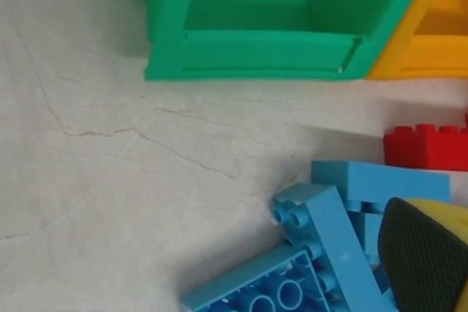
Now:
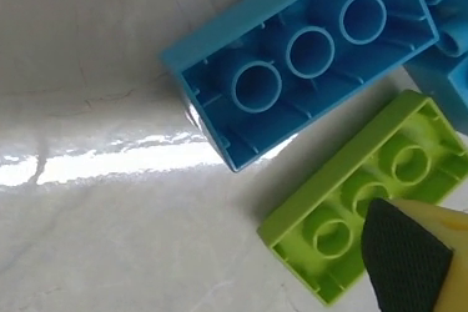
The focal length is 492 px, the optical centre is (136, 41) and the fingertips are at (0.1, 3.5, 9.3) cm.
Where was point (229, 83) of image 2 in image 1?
out of view
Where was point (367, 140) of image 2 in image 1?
out of view
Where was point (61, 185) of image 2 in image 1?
out of view
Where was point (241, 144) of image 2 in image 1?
out of view
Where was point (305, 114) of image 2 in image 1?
out of view
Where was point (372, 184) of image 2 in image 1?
out of view
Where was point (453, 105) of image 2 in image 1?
out of view
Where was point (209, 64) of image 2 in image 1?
[208, 309]
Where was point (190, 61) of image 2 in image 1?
[198, 307]
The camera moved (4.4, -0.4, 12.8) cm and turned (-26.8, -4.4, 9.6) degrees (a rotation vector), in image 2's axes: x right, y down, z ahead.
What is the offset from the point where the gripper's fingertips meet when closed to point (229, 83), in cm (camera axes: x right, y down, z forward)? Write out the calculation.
Same point in image 1: out of view, so can't triangulate
Depth ≈ 11.8 cm
Right of the camera = (x - centre x) × depth / focal length = (229 - 136) × 11.8 / 492 = 2.2 cm
Down from the camera = (y - centre y) × depth / focal length = (83 - 41) × 11.8 / 492 = 1.0 cm
Offset = (right, down, depth) - fingertips = (2.2, 1.0, 11.8) - (0.1, 3.5, 9.3) = (2.1, -2.5, 2.5) cm
Is that point where the fingertips would close? no
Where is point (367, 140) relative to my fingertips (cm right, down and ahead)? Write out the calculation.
Same point in image 1: out of view, so can't triangulate
Depth ≈ 14.4 cm
Right of the camera = (x - centre x) × depth / focal length = (367 - 136) × 14.4 / 492 = 6.8 cm
Down from the camera = (y - centre y) × depth / focal length = (140 - 41) × 14.4 / 492 = 2.9 cm
Offset = (right, down, depth) - fingertips = (6.8, 2.9, 14.4) - (0.1, 3.5, 9.3) = (6.7, -0.6, 5.1) cm
Is that point where the fingertips would close? no
